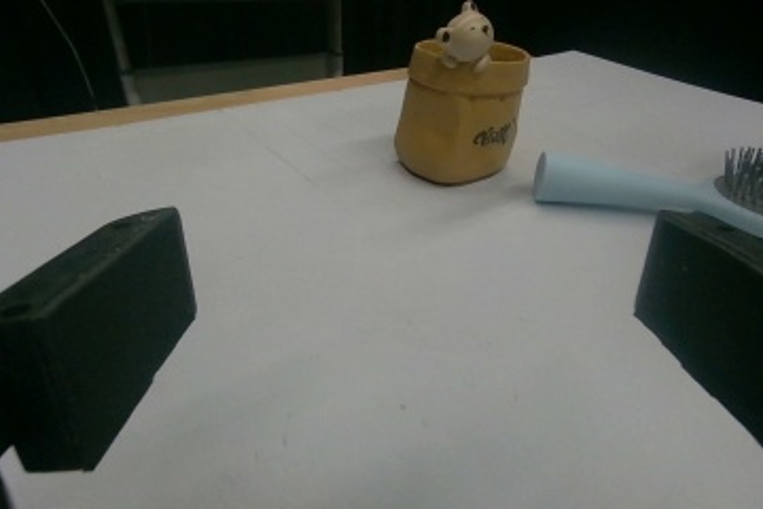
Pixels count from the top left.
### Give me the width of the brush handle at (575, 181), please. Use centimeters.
2.4 centimeters

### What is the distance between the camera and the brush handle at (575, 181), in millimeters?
282 millimeters

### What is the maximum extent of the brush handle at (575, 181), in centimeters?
10.1 centimeters

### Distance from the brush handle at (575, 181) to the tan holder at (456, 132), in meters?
0.079 meters

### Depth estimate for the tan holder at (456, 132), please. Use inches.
11.1 inches

